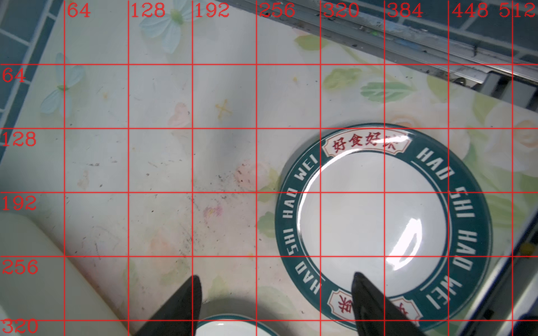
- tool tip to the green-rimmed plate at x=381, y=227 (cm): 14.7
